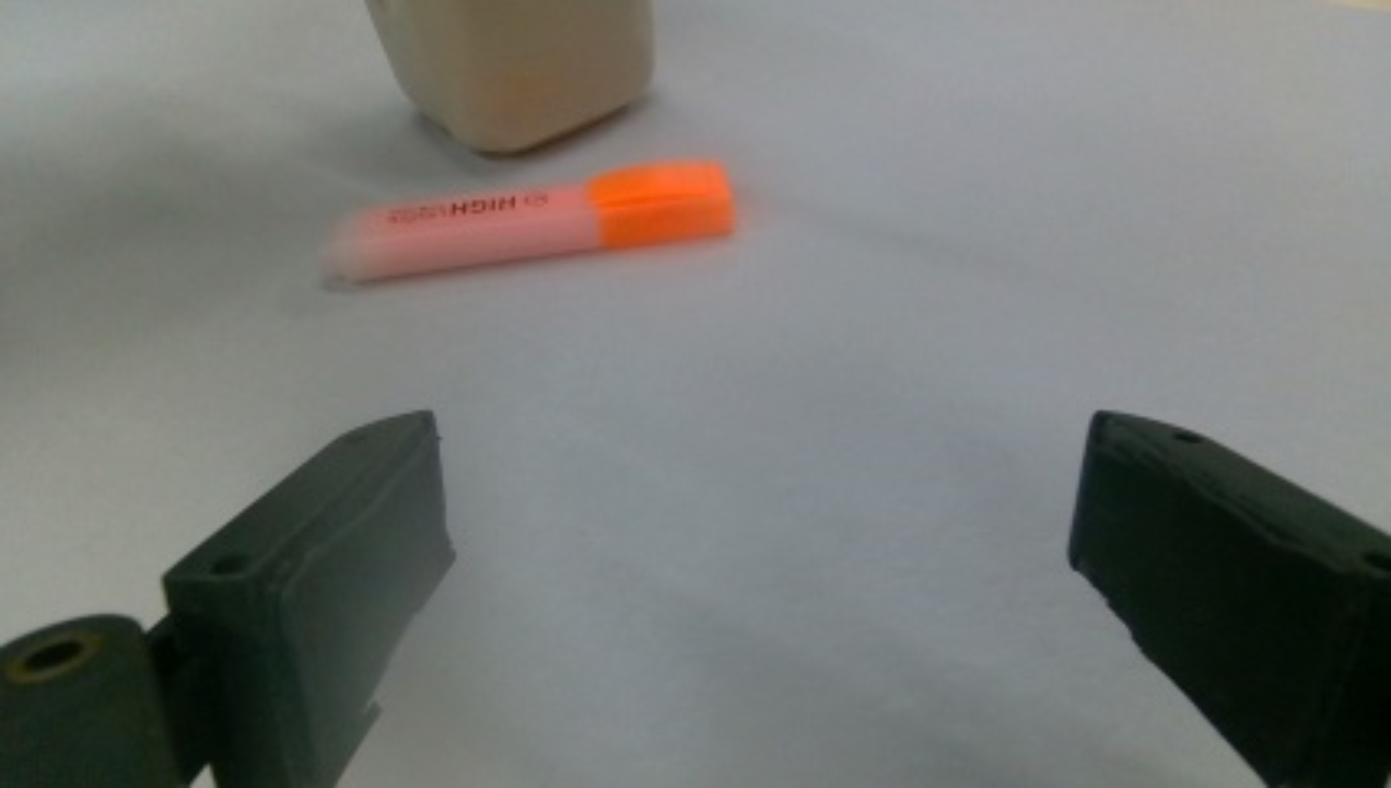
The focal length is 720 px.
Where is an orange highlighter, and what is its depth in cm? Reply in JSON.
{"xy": [536, 218], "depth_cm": 20.2}
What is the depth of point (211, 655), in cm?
6.0
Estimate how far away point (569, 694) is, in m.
0.127
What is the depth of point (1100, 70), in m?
0.264
